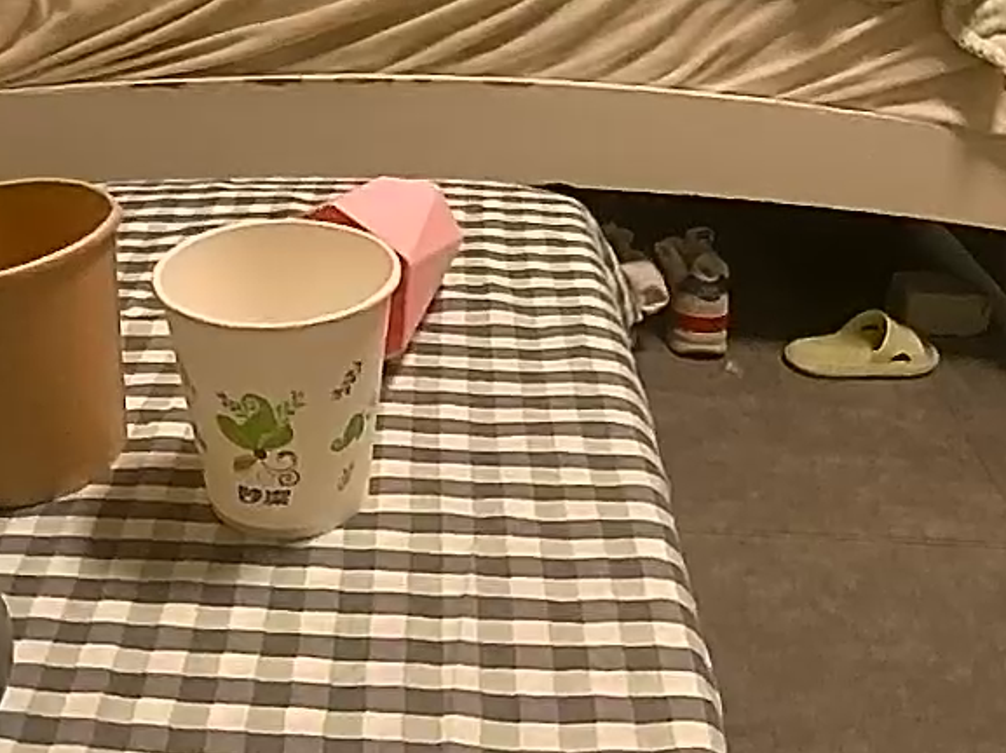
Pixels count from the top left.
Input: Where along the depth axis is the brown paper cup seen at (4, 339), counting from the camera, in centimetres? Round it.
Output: That's 31 cm.
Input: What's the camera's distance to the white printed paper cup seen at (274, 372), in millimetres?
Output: About 288 mm from the camera.
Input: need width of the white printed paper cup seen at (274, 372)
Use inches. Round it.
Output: My estimate is 2 in.
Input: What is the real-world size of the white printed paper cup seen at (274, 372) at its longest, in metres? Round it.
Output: It's 0.10 m long.
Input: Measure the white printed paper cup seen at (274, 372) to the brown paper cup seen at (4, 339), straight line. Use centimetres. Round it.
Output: That's roughly 9 cm.
